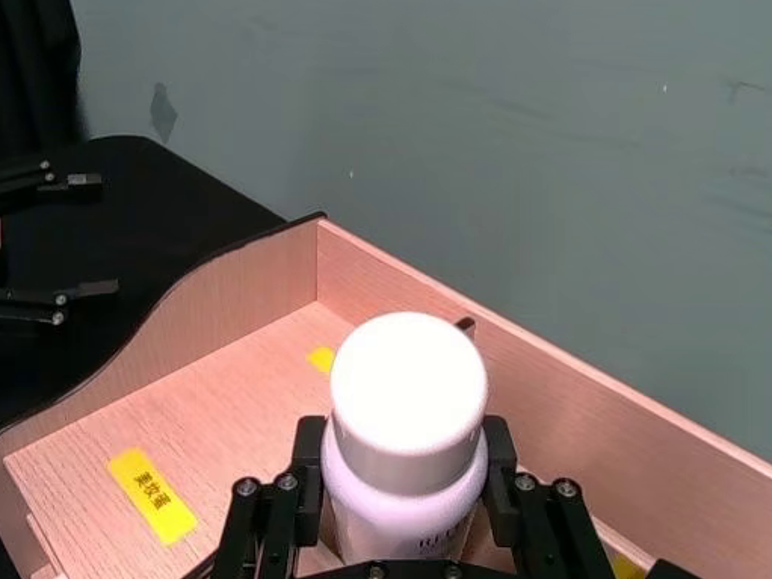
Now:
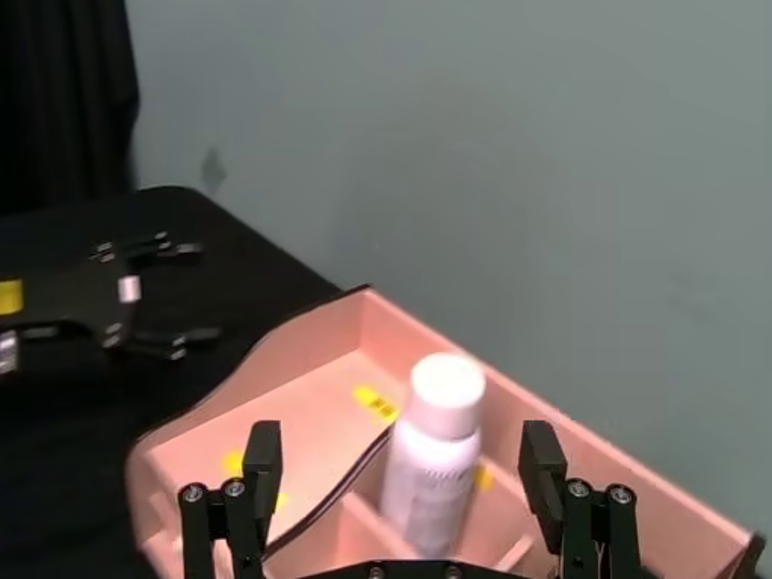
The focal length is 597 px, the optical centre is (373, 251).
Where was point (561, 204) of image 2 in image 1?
[577, 93]
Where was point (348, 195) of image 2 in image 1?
[311, 120]
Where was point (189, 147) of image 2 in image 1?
[135, 88]
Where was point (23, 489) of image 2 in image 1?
out of view
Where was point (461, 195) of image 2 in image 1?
[446, 100]
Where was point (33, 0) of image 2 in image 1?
out of view
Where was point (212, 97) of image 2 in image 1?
[151, 22]
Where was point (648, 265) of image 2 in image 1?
[703, 162]
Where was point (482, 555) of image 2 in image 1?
out of view
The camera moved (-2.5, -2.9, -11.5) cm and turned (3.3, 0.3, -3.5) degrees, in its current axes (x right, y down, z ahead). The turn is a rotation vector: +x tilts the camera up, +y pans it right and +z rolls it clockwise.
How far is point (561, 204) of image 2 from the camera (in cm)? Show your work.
Same point in image 1: (577, 93)
Lens distortion: small
Corrected for the turn = (577, 93) rotated by (-3.3, -0.3, 3.5) degrees = (579, 142)
Parallax in y = 142 - 204 = -62 px
Pixels from centre = 142 - 251 = -109 px
Depth = (focal length * move down - pixels from centre * move ahead) / parallax = (597 * (-2.9) - (-109) * (-11.5)) / (-62) = (-1731.3 - 1253.5) / (-62) = -2984.8 / (-62) = 48.1 cm
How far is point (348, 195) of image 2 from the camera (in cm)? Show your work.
Same point in image 1: (311, 120)
Lens distortion: small
Corrected for the turn = (311, 120) rotated by (-3.3, -0.3, 3.5) degrees = (316, 152)
Parallax in y = 152 - 195 = -43 px
Pixels from centre = 152 - 251 = -99 px
Depth = (focal length * move down - pixels from centre * move ahead) / parallax = (597 * (-2.9) - (-99) * (-11.5)) / (-43) = (-1731.3 - 1138.5) / (-43) = -2869.8 / (-43) = 66.7 cm
